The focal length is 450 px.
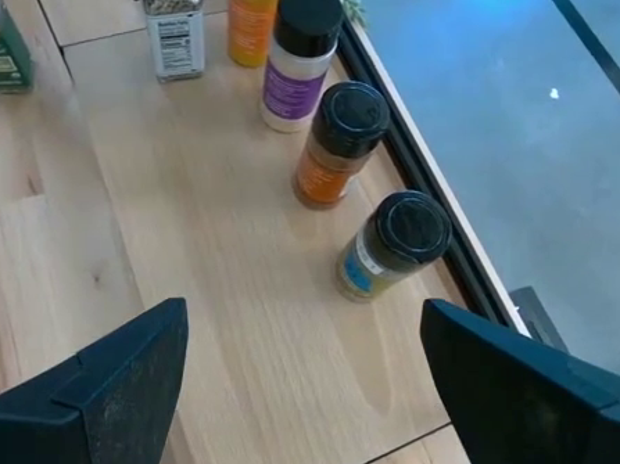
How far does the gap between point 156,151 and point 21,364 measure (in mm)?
196

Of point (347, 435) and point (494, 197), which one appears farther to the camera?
point (494, 197)

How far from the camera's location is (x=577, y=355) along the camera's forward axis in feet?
4.19

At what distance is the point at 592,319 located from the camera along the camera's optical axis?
4.361 feet

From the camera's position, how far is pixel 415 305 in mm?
355

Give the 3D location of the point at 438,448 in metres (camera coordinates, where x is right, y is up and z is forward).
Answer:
(0.101, -0.171, 0.363)

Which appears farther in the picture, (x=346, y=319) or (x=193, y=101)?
(x=193, y=101)

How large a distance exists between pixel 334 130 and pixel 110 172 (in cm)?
18.6

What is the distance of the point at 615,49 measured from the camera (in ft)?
5.78

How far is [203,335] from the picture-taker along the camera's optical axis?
31.4cm

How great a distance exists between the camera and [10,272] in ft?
1.12

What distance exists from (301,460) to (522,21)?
1873mm

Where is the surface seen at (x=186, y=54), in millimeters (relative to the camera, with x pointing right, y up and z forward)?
(-100, 144, 357)

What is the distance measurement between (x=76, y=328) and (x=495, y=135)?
1.46 m

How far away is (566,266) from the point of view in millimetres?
1376

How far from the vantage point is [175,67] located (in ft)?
1.20

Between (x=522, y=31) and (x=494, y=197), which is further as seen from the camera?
(x=522, y=31)
